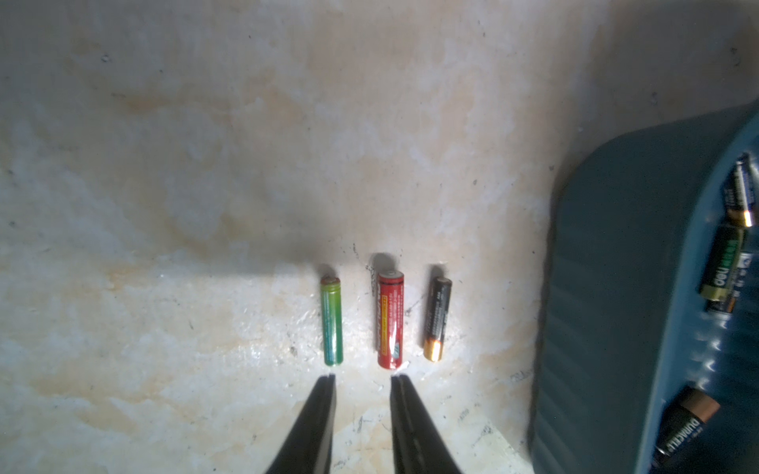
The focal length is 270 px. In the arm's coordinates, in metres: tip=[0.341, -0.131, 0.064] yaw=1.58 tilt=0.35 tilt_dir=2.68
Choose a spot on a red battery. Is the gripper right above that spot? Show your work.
Red battery: at (388, 279)
Going straight down, the gripper lands at: (355, 322)
Gap right in the image ≈ 0.014 m
Gap up in the image ≈ 0.027 m
Image right, in the arm's axes = (cos(yaw), sin(yaw)) = (cos(1.58), sin(1.58)) = (-0.009, 1.000)
Image up, in the arm's axes = (-sin(yaw), cos(yaw)) = (-1.000, -0.009)
Move = gap right * image right + gap up * image up = 0.014 * (-0.009, 1.000) + 0.027 * (-1.000, -0.009) = (-0.027, 0.014) m
New position = tip + move = (0.341, -0.131) + (-0.027, 0.014) = (0.314, -0.117) m
Length of the move = sqrt((-0.027)^2 + 0.014^2) = 0.030 m
Lined up (within 0.02 m)? 0.030 >= 0.02, so no
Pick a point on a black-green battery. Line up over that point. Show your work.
Black-green battery: at (330, 282)
Going straight down, the gripper lands at: (355, 322)
Gap right in the image ≈ -0.013 m
Gap up in the image ≈ 0.025 m
Image right, in the arm's axes = (cos(yaw), sin(yaw)) = (cos(1.58), sin(1.58)) = (-0.009, 1.000)
Image up, in the arm's axes = (-sin(yaw), cos(yaw)) = (-1.000, -0.009)
Move = gap right * image right + gap up * image up = -0.013 * (-0.009, 1.000) + 0.025 * (-1.000, -0.009) = (-0.025, -0.013) m
New position = tip + move = (0.341, -0.131) + (-0.025, -0.013) = (0.316, -0.144) m
Length of the move = sqrt((-0.025)^2 + (-0.013)^2) = 0.028 m
Lined up already (within 0.02 m)? 0.028 >= 0.02, so no
